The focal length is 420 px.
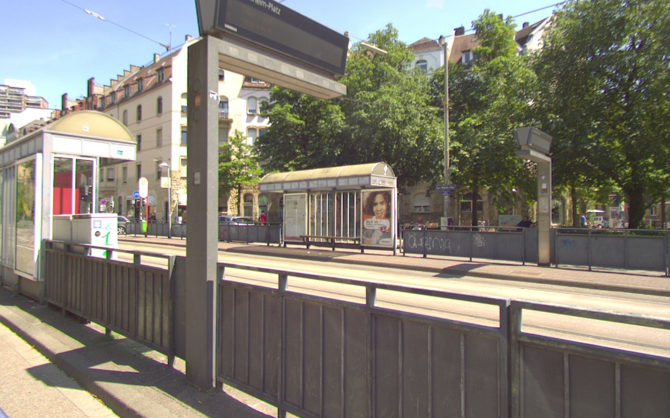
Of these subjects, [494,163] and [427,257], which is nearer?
[427,257]

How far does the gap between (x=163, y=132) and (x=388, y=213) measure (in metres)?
37.7

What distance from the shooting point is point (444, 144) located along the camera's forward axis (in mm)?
24348

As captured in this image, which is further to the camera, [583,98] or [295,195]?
[583,98]

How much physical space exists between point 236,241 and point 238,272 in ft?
27.8

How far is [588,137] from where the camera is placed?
17.2m

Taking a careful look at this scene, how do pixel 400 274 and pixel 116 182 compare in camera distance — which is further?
pixel 116 182

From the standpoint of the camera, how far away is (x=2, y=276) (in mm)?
7749

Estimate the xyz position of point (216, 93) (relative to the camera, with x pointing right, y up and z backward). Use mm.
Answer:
(-912, 867, -3188)

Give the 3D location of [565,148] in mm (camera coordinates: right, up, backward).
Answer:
(9067, 2299, -16763)

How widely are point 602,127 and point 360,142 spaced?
13886 millimetres

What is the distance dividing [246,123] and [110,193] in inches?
842

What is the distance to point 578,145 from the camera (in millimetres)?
17249

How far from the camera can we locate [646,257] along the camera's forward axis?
9393mm

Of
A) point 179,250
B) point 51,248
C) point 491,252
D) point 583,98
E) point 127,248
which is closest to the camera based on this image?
point 127,248

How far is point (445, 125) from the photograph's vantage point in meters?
25.3

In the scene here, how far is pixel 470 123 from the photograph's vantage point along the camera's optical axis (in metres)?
24.1

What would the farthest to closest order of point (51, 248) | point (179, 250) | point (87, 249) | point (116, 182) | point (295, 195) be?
1. point (116, 182)
2. point (179, 250)
3. point (295, 195)
4. point (51, 248)
5. point (87, 249)

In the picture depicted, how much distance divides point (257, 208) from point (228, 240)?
2651 cm

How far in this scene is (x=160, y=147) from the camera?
4463 centimetres

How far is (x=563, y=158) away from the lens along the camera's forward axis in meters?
16.9

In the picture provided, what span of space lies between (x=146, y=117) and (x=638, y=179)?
45748 millimetres

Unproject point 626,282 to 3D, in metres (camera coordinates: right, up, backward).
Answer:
(5.53, -1.35, -8.17)
